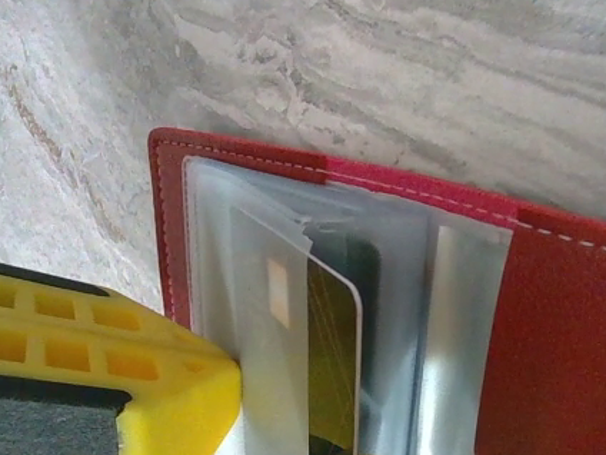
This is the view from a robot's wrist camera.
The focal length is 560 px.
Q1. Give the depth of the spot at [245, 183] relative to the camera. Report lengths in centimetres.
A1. 11.4 cm

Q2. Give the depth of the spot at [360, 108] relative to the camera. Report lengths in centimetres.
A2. 10.3 cm

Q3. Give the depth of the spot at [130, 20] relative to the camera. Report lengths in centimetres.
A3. 16.2 cm

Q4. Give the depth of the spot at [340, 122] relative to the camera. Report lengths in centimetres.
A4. 10.8 cm

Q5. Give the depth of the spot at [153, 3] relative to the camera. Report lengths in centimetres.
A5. 15.1 cm

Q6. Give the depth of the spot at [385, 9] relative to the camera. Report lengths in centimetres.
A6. 9.6 cm

